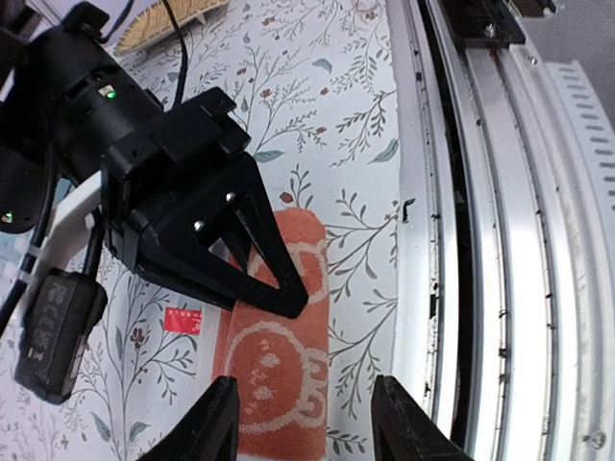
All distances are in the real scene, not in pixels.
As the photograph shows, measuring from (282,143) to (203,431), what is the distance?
217 mm

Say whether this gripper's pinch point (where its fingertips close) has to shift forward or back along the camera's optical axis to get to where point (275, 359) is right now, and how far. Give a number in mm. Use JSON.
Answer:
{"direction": "forward", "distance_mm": 40}

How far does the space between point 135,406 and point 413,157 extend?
0.27m

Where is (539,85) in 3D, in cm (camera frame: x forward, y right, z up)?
(19.7, 18.6, 11.1)

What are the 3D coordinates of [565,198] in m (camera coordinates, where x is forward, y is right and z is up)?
(0.161, 0.165, 0.017)

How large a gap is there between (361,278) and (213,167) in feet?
0.34

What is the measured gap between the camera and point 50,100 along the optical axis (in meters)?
0.12

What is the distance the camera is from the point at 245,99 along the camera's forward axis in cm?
28.7

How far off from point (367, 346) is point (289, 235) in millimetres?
74

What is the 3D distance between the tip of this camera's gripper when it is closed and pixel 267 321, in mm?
54

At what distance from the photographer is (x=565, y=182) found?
0.16 m

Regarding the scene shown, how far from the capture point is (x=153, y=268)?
0.15m

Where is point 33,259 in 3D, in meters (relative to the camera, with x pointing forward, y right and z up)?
(0.092, -0.101, -0.013)

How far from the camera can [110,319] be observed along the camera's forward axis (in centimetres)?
23.3

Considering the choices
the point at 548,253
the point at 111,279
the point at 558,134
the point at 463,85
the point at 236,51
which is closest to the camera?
the point at 548,253

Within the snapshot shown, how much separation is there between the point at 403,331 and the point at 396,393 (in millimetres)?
98

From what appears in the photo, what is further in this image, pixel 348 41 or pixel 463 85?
pixel 348 41

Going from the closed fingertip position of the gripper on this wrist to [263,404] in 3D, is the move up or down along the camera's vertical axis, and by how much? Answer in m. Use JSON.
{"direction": "down", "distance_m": 0.022}

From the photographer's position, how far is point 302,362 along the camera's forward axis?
0.14 metres

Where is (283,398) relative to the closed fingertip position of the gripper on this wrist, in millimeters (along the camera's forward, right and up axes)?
(31, -9, -20)

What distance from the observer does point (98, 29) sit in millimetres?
138

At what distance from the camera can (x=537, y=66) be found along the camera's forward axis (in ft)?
0.67

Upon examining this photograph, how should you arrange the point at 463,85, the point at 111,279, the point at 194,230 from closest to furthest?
1. the point at 194,230
2. the point at 463,85
3. the point at 111,279

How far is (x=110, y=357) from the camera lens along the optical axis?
8.58 inches

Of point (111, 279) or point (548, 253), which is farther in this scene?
point (111, 279)

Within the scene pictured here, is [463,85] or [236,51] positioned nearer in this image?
[463,85]

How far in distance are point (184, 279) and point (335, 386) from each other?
0.10 meters
